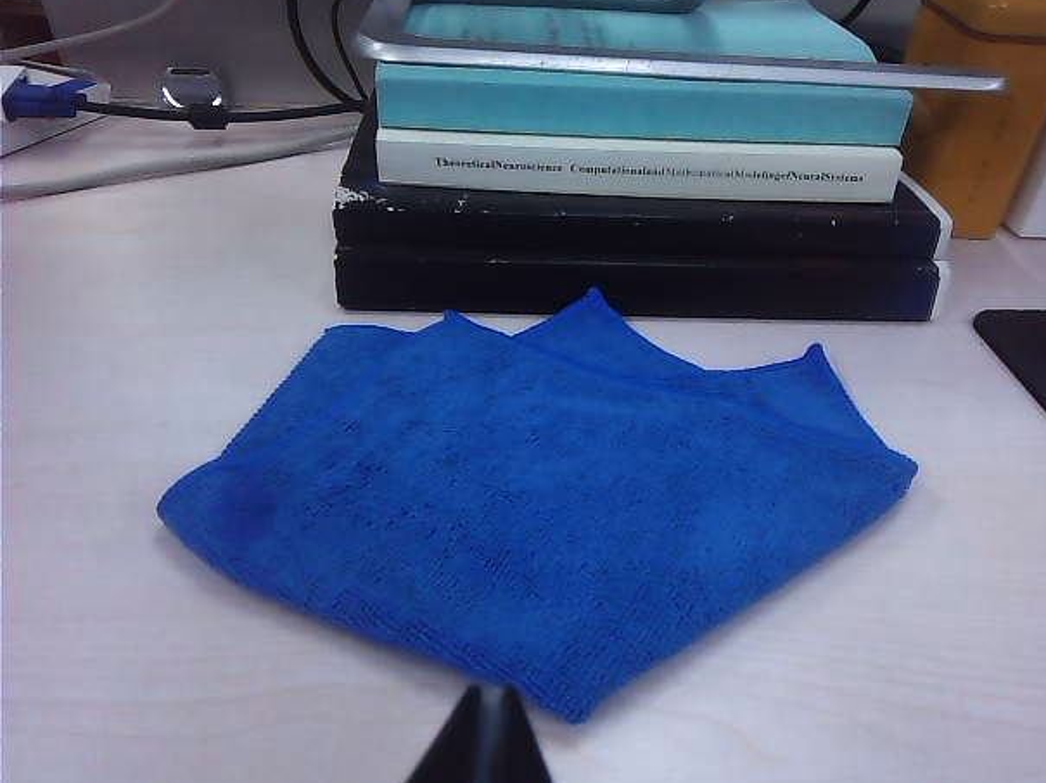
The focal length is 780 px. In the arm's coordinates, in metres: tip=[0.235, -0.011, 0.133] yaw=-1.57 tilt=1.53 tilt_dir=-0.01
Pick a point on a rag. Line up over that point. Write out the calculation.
Rag: pixel (545, 515)
Spot straight below the gripper: below the picture
Offset right in the picture ≈ 0.004 m
Offset up in the picture ≈ 0.141 m
Picture right, in the arm's axes = (cos(yaw), sin(yaw)) = (cos(-1.57), sin(-1.57)) = (0.001, -1.000)
Picture up, in the arm's axes = (-sin(yaw), cos(yaw)) = (1.000, 0.001)
Move = offset right * picture right + offset up * picture up = 0.004 * (0.001, -1.000) + 0.141 * (1.000, 0.001) = (0.141, -0.004) m
Goal = tip + move = (0.235, -0.011) + (0.141, -0.004) = (0.376, -0.015) m
Distance to move = sqrt(0.141^2 + (-0.004)^2) = 0.141 m
Lined up before moving (within 0.02 m)? 0.141 >= 0.02, so no
